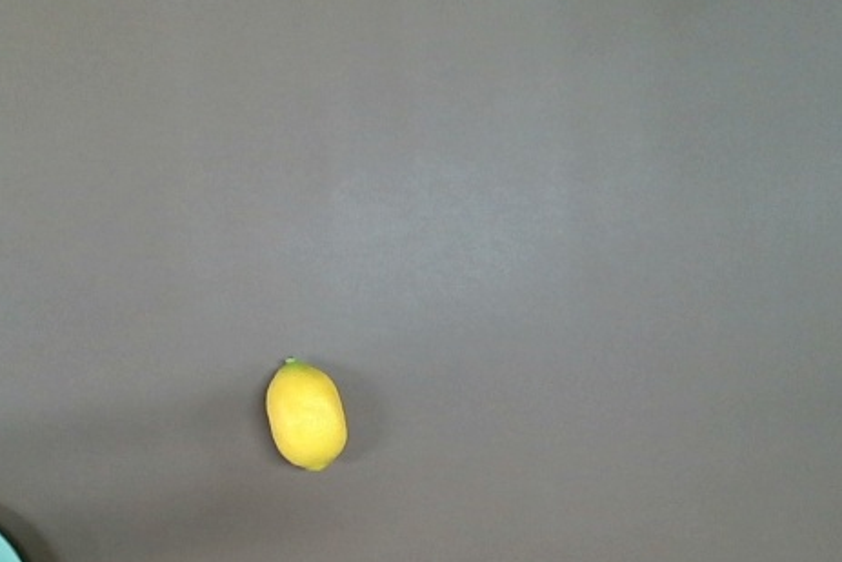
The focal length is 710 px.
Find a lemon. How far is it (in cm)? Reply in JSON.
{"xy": [306, 413], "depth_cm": 52.9}
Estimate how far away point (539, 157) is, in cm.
57.9
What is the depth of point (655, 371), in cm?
59.6
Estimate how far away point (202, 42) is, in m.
0.57
